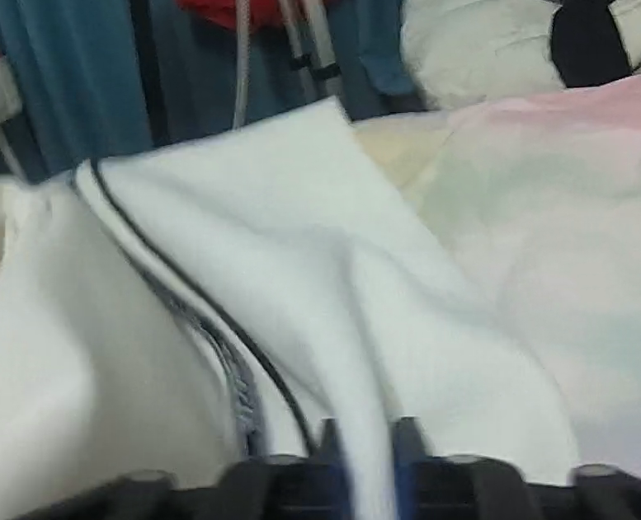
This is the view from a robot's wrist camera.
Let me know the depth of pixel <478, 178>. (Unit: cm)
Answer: 34.3
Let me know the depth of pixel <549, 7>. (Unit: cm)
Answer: 90.1
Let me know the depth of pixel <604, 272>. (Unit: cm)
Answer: 25.2
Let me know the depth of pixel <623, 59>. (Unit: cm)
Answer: 77.1
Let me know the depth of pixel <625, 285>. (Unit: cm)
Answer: 24.2
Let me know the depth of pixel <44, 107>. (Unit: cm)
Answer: 166.1
